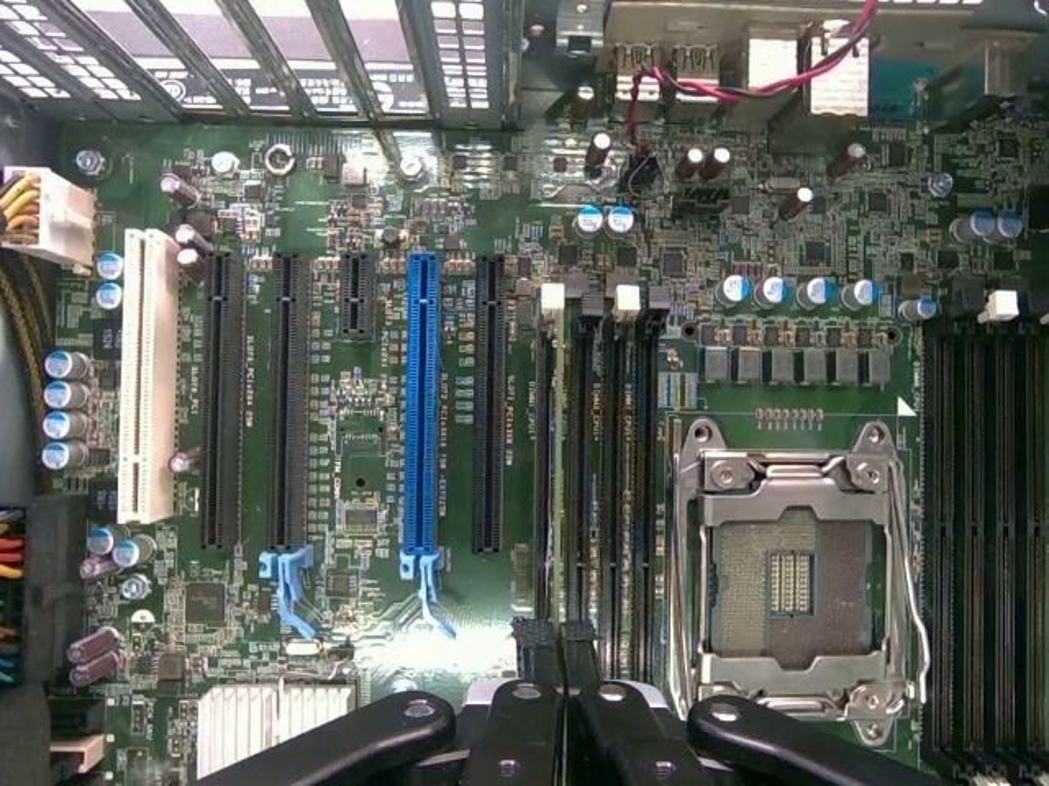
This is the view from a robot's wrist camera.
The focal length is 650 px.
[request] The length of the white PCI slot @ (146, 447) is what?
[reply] 8.6 cm
